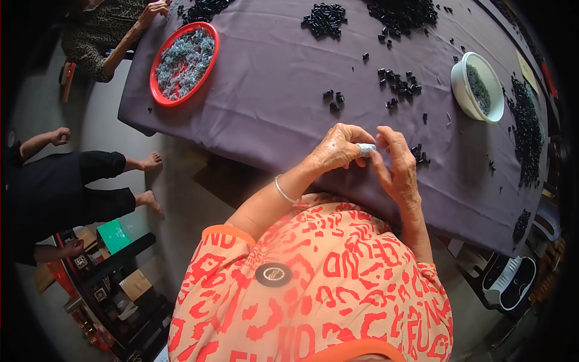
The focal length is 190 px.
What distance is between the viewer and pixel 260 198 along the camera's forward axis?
28.8cm

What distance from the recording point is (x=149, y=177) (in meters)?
1.04

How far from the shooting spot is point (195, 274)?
0.607 feet

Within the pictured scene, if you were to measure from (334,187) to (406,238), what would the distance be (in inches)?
7.01

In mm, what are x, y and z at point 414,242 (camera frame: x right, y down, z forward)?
(236, 103, 271)

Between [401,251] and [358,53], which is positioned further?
[358,53]

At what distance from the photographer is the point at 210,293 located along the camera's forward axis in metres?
0.16

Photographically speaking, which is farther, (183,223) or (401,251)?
(183,223)

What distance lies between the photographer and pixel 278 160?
1.234ft

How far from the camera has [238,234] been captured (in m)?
0.26

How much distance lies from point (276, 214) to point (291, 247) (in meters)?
0.09

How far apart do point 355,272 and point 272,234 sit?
0.406ft

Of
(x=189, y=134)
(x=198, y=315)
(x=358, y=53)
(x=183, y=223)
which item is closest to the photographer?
(x=198, y=315)

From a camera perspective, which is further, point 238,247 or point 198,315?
point 238,247

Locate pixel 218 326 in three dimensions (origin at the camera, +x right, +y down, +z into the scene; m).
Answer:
(-0.061, 0.127, 0.124)

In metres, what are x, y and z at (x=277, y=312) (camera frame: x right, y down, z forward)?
(-0.009, 0.122, 0.150)

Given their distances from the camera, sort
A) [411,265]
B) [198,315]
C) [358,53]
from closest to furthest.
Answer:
[198,315]
[411,265]
[358,53]

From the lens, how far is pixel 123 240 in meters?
1.20

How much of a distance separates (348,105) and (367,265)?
28.2cm

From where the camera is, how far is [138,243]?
124.4 cm

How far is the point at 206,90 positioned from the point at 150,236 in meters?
1.41

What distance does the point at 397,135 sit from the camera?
0.24 meters

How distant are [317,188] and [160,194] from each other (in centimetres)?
117.5
